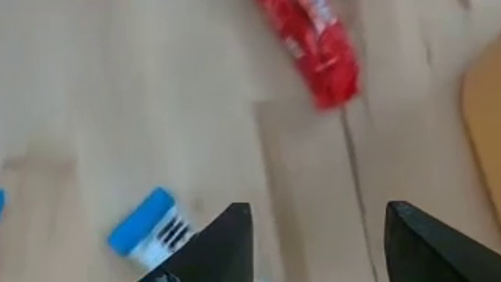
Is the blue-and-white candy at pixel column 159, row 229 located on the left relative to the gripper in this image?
yes
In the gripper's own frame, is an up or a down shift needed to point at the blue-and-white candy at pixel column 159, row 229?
down
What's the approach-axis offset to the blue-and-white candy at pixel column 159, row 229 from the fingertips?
roughly 10.8 centimeters
